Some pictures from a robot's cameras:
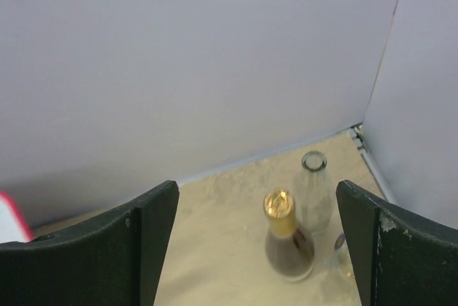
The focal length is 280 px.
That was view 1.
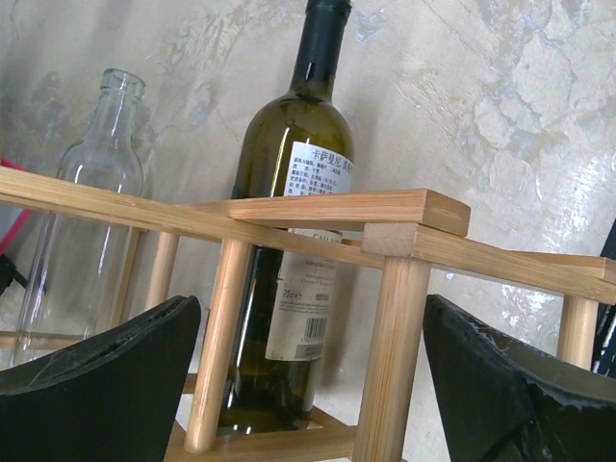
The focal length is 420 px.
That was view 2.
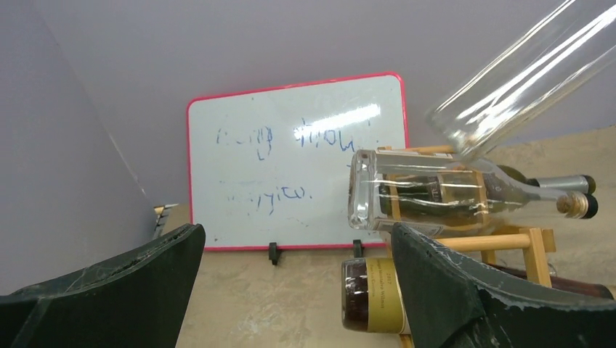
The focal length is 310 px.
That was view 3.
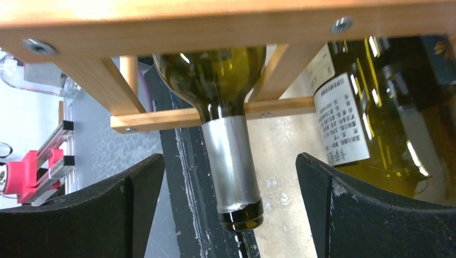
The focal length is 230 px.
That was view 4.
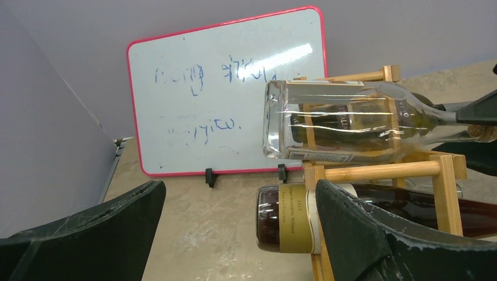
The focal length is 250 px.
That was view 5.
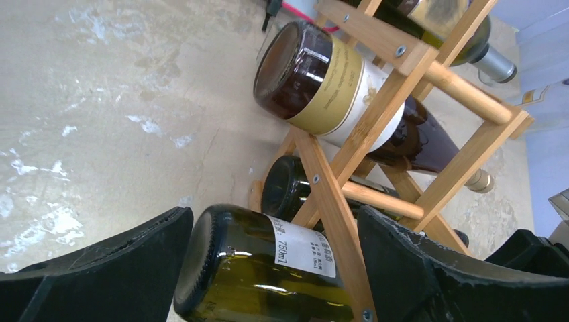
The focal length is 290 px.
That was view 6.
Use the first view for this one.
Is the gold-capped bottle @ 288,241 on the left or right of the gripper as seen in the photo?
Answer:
right
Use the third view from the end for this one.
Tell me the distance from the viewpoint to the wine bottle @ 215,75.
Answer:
roughly 13.1 centimetres
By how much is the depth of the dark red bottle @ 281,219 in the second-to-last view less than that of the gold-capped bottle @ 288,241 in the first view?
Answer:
5.8 centimetres
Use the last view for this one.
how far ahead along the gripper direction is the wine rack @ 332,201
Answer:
roughly 2.9 centimetres
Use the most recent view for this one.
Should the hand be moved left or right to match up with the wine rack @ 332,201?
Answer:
right
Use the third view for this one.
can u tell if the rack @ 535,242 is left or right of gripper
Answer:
right
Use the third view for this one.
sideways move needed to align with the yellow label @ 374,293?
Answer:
right: 6.7 centimetres
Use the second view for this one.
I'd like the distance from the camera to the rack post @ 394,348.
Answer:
roughly 10.7 centimetres
